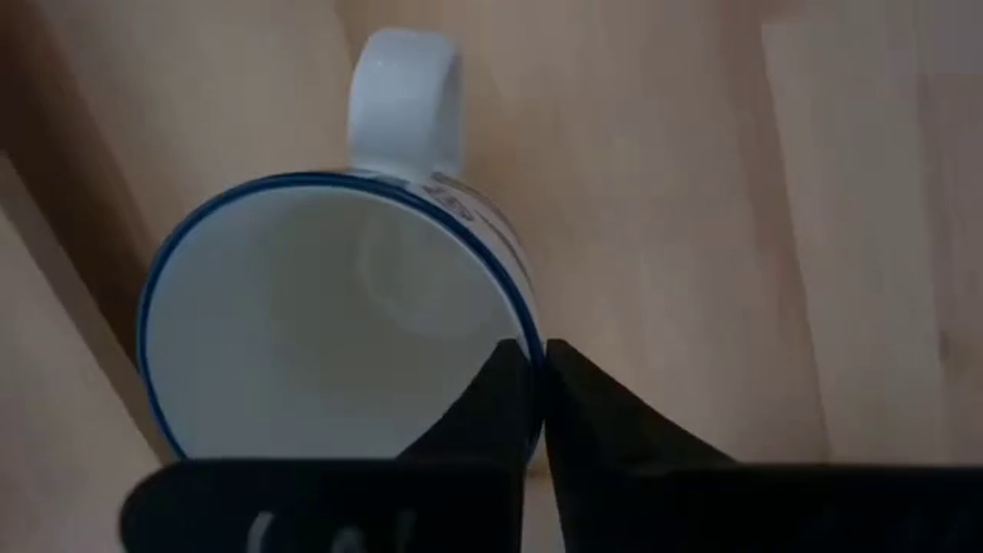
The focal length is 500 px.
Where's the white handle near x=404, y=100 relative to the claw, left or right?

left

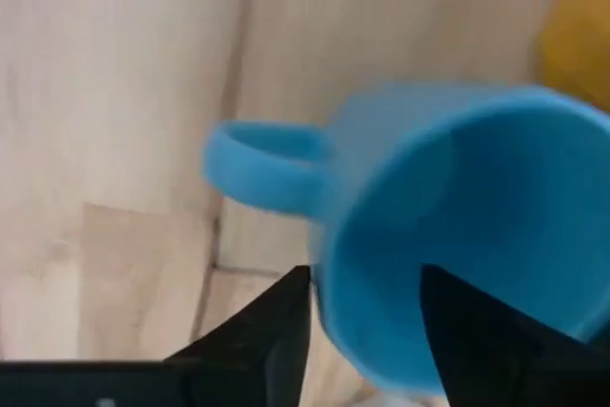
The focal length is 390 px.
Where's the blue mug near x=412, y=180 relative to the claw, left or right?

right

